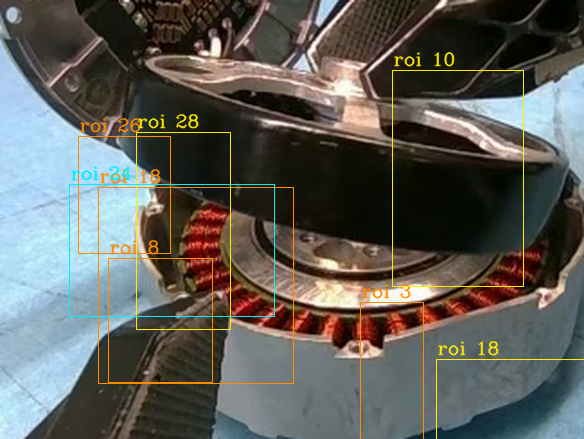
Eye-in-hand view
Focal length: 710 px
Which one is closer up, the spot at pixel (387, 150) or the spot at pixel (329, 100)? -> spot at pixel (387, 150)
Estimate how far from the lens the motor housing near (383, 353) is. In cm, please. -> 11
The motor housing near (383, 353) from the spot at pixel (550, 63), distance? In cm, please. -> 6
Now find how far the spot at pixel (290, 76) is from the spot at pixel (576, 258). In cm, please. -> 6
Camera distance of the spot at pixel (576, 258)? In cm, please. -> 12
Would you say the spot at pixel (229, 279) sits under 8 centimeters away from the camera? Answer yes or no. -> no
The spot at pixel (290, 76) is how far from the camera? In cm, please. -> 12
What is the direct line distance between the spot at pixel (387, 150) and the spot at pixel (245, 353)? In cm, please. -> 5
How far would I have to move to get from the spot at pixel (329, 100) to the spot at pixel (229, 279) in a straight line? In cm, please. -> 4
